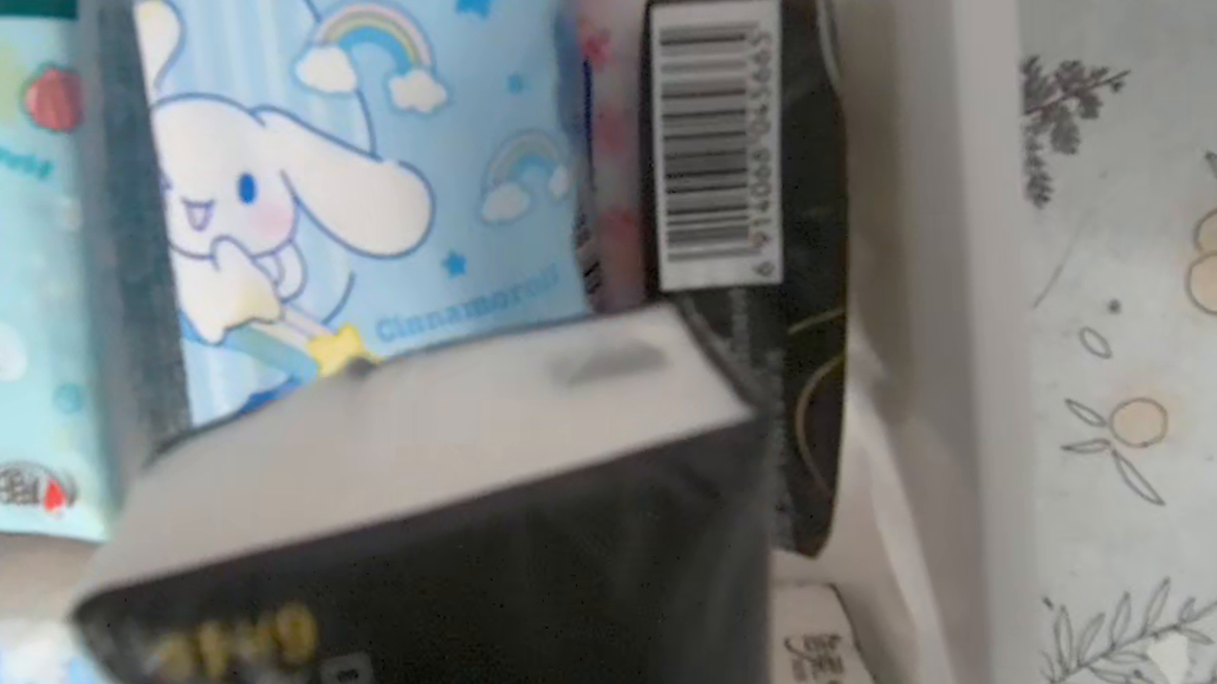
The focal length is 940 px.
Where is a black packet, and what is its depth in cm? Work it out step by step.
Position in the image: (741, 146)
Edges: (647, 276), (846, 269)
Span in the image = sqrt((846 - 647)^2 + (276 - 269)^2) = 199 px
True span ≈ 2.3 cm
Distance = focal length * true span / span in the image = 940 * 2.3 / 199 = 10.9 cm
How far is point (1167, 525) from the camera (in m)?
0.155
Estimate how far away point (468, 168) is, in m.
0.098
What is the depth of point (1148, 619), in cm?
15.9
